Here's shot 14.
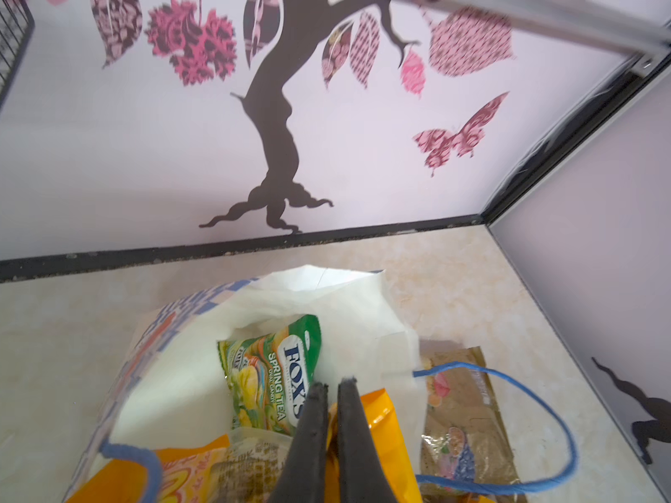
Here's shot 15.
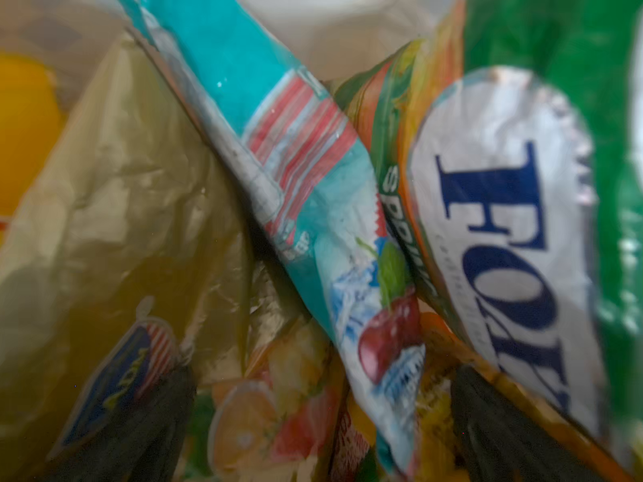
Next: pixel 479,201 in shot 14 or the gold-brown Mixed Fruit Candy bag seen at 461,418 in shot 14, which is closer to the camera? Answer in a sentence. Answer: Of the gold-brown Mixed Fruit Candy bag seen at 461,418 in shot 14 and pixel 479,201 in shot 14, the one nearer the lens is the gold-brown Mixed Fruit Candy bag seen at 461,418 in shot 14.
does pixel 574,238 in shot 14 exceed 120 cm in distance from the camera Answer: no
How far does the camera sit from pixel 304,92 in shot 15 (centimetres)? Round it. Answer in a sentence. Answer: The picture puts pixel 304,92 in shot 15 at a depth of 7 cm.
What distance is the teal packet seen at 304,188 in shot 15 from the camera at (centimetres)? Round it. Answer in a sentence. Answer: Looking through the camera, the teal packet seen at 304,188 in shot 15 is about 7 cm away.
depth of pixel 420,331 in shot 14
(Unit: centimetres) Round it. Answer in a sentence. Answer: From where the picture was taken, pixel 420,331 in shot 14 is about 54 cm away.
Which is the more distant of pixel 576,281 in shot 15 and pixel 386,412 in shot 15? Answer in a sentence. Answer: Between pixel 386,412 in shot 15 and pixel 576,281 in shot 15, the one that lies farther from the camera is pixel 386,412 in shot 15.
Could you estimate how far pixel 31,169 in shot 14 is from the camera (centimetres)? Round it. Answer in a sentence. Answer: Pixel 31,169 in shot 14 sits 32 cm from the camera.
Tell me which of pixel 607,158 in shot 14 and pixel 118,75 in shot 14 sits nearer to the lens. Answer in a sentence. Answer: Of pixel 607,158 in shot 14 and pixel 118,75 in shot 14, nearest the camera position is pixel 118,75 in shot 14.
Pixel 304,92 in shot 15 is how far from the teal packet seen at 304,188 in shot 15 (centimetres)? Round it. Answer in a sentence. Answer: The actual distance between the teal packet seen at 304,188 in shot 15 and pixel 304,92 in shot 15 is close to 2 cm.
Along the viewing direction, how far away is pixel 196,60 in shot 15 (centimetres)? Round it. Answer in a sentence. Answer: In camera coordinates, pixel 196,60 in shot 15 has a depth of 6 cm.
